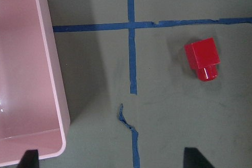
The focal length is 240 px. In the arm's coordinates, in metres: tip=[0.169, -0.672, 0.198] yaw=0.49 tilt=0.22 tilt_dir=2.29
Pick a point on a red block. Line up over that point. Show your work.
Red block: at (202, 58)
Spot straight below the gripper: (108, 120)
Error right in the picture ≈ 0.131 m
Error up in the picture ≈ 0.084 m
Picture right, in the arm's axes = (cos(yaw), sin(yaw)) = (cos(0.49), sin(0.49)) = (0.882, 0.471)
Picture up, in the arm's axes = (-sin(yaw), cos(yaw)) = (-0.471, 0.882)
Move = error right · picture right + error up · picture up = 0.131 · (0.882, 0.471) + 0.084 · (-0.471, 0.882) = (0.076, 0.136) m
Target = tip + move = (0.169, -0.672) + (0.076, 0.136) = (0.245, -0.536) m
Length of the move = √(0.076² + 0.136²) = 0.156 m
Lined up before the move (within 0.02 m)? 0.156 ≥ 0.02, so no
